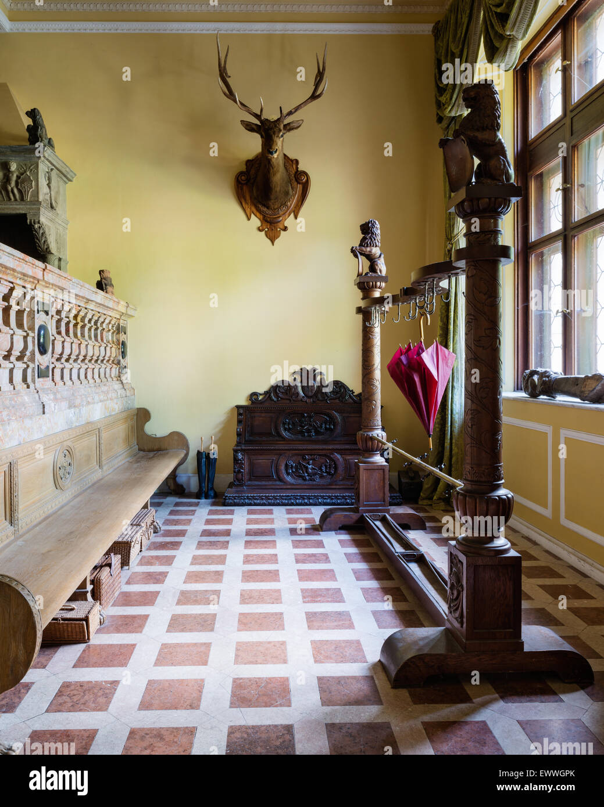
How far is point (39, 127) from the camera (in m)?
4.977
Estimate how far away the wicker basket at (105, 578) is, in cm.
291.8
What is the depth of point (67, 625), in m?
2.498
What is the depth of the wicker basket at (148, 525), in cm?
410.2
